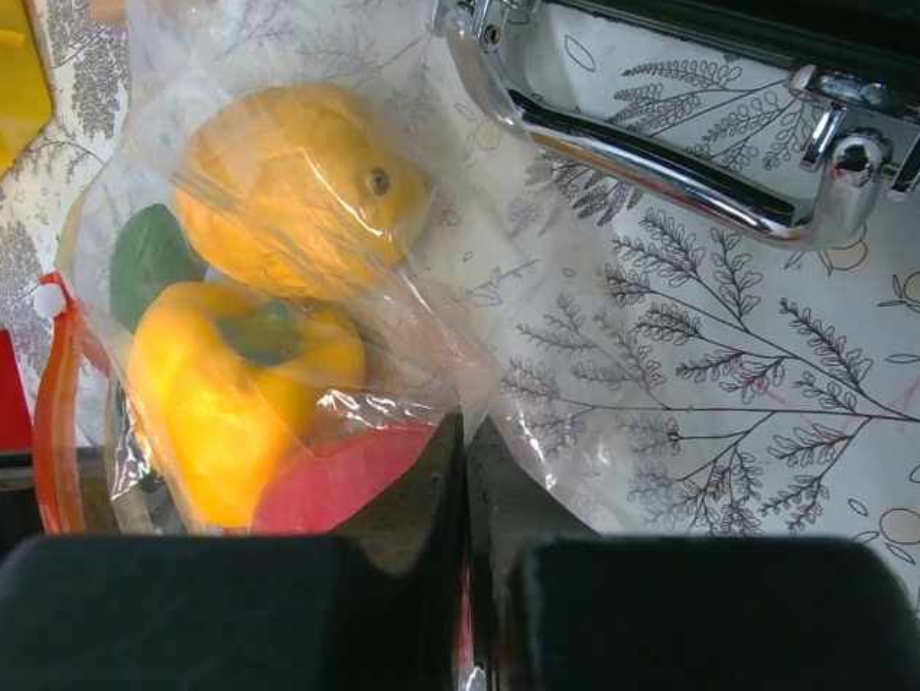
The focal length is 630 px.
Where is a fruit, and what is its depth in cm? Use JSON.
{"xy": [292, 149], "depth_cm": 16.7}
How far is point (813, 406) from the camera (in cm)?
14.9
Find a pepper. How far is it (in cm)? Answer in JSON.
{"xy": [241, 354], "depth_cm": 16.9}
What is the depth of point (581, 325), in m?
0.181
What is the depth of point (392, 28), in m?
0.201
